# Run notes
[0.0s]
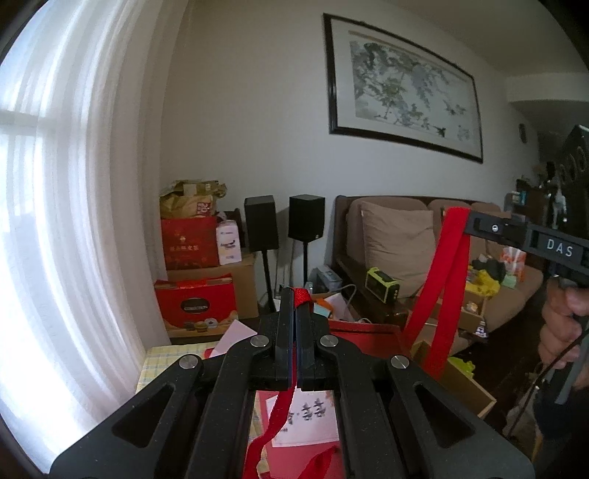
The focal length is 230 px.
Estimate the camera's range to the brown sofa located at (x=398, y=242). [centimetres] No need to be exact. 113
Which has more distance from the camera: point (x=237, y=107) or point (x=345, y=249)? point (x=345, y=249)
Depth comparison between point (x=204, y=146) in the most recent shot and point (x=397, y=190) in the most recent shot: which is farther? point (x=397, y=190) in the most recent shot
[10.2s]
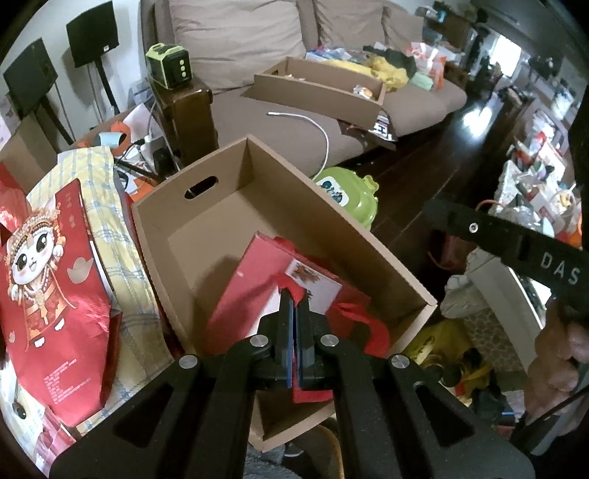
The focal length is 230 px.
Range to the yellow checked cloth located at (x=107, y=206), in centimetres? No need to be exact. 19
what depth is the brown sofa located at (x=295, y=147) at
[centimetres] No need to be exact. 52
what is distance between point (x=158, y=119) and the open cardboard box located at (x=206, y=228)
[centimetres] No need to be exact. 43
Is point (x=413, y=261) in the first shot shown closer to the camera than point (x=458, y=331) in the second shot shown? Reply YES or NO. NO.
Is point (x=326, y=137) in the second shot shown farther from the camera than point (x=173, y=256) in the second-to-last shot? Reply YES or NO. NO.
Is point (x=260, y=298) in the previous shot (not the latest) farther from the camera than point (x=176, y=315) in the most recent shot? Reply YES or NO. YES.
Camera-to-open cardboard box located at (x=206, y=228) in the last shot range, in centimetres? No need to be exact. 40
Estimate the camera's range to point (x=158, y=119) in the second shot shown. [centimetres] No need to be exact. 53
